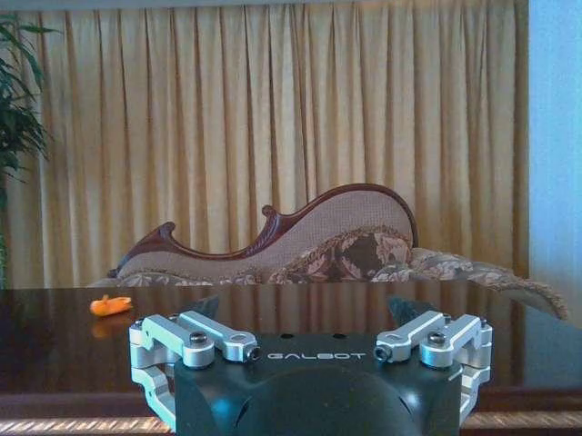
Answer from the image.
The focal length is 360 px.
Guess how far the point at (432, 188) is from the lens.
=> 2.48 m
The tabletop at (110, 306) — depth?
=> 0.60 m
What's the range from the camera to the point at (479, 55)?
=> 2.45 m
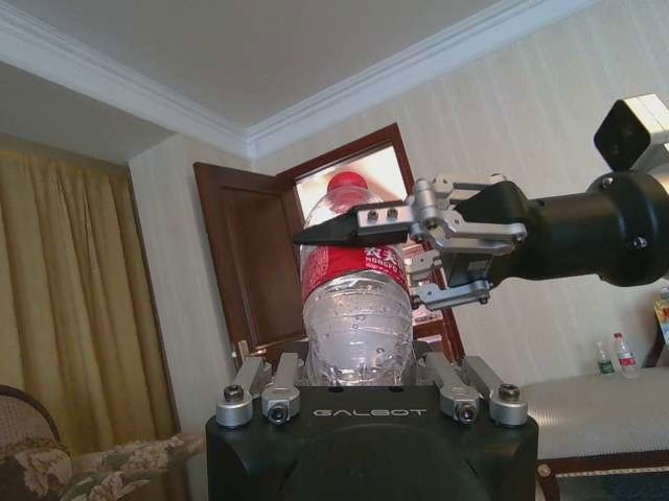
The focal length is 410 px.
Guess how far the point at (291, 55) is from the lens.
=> 2.33 m
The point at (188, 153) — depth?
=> 2.41 m
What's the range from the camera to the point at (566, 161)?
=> 2.21 m
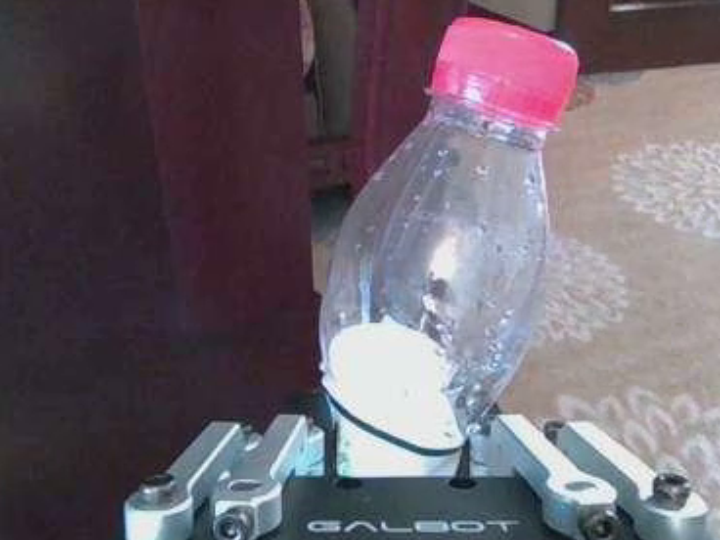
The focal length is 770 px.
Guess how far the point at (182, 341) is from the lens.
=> 0.99 m
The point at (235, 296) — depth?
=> 1.01 m
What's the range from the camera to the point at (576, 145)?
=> 1.67 m
